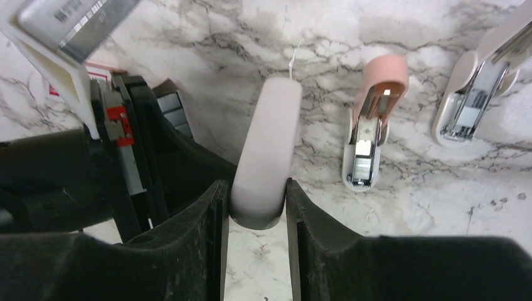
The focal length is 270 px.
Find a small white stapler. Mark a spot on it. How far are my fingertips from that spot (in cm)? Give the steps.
Where the fingertips would meet: at (257, 186), depth ≈ 14.9 cm
Small white stapler: at (484, 73), depth ≈ 17.3 cm
Ahead = object depth - fingertip depth = 17.3 - 14.9 = 2.4 cm
Right of the fingertips ≈ 14.5 cm
Down from the fingertips ≈ -6.9 cm
Total distance = √(ahead² + right² + down²) = √(2.4² + 14.5² + (-6.9)²) = 16.2 cm
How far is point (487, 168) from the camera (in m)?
0.204
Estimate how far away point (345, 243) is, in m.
0.066
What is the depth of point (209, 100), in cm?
22.9
